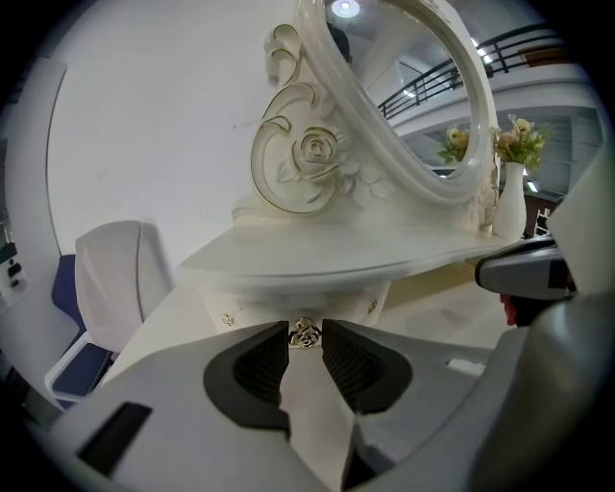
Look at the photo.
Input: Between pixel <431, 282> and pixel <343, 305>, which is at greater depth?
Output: Pixel <431, 282>.
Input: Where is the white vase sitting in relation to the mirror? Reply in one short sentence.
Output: The white vase is next to the mirror, on its right side.
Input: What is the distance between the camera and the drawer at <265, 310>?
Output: 10.6 cm.
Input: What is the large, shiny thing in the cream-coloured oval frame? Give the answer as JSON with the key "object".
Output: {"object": "mirror"}
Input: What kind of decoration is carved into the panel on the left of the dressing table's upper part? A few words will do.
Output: a rose with gold-edged scrolls
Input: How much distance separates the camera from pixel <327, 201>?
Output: 19.3 cm.
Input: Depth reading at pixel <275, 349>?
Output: 8.1 cm.
